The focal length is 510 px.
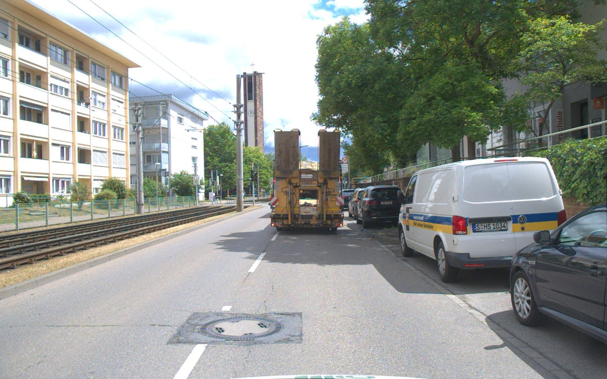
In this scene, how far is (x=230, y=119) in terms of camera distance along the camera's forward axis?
3375 cm

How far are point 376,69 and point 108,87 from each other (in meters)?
42.9

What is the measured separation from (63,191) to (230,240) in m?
32.1

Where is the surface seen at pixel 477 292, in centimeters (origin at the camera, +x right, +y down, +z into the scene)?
(254, 152, 769)

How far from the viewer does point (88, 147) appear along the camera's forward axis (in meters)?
46.1

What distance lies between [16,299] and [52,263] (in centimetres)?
503

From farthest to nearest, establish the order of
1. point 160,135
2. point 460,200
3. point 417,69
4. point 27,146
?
point 160,135 → point 27,146 → point 417,69 → point 460,200

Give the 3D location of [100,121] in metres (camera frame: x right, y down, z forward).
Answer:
(-19.86, -5.88, 48.74)

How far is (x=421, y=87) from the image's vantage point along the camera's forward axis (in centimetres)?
1422

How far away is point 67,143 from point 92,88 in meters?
6.64

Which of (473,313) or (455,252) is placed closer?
(473,313)

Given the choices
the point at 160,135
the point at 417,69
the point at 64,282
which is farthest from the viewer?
the point at 160,135

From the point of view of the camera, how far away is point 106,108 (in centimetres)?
5024

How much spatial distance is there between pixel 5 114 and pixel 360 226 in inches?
1117

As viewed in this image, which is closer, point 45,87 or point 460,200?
point 460,200

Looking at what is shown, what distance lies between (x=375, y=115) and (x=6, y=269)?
973 cm

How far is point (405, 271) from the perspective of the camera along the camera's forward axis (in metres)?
9.73

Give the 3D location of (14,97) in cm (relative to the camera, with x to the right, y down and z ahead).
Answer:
(-2114, -610, 3668)

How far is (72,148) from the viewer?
144 ft

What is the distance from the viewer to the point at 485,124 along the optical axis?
1185cm

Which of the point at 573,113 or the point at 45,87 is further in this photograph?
the point at 45,87

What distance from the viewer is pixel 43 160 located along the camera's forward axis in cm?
4048

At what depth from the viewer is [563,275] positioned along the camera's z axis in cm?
494
